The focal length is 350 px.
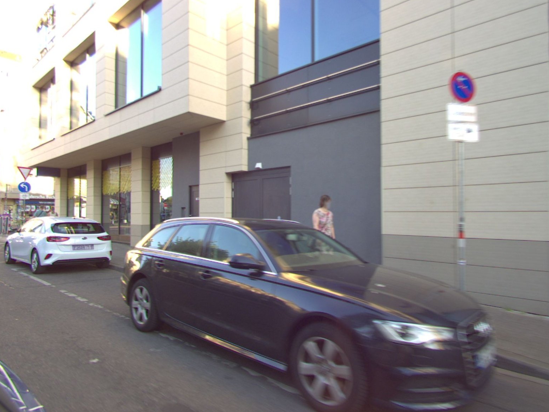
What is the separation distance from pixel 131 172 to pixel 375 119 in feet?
37.9

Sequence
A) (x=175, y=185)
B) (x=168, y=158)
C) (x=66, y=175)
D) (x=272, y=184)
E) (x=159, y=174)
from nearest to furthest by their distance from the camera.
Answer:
(x=272, y=184) < (x=175, y=185) < (x=168, y=158) < (x=159, y=174) < (x=66, y=175)

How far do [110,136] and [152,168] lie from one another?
1.99 m

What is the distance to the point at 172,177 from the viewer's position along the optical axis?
1292 cm

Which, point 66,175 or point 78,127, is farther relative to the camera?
point 66,175

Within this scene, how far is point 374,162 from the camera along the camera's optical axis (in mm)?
7053

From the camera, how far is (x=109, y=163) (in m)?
17.1

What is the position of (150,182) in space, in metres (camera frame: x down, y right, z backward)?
(-0.90, -4.86, -13.99)

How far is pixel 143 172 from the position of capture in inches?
545

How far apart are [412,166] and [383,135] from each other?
33.3 inches

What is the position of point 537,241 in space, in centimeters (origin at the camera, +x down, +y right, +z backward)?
(50, 382, -499)

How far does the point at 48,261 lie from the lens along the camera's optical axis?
8866 mm

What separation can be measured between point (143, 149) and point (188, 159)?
321cm

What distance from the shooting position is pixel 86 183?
697 inches

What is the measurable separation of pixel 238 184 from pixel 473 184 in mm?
6145

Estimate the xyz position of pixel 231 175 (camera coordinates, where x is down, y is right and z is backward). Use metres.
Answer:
(-0.85, -1.25, -10.13)

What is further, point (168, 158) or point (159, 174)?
point (159, 174)

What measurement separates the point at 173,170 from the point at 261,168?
14.2 feet

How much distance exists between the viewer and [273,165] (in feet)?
29.5

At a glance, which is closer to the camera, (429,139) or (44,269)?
(429,139)

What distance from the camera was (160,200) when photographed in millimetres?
14439

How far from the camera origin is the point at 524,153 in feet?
16.9

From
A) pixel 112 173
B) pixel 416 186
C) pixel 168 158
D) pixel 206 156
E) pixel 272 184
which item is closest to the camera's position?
pixel 416 186
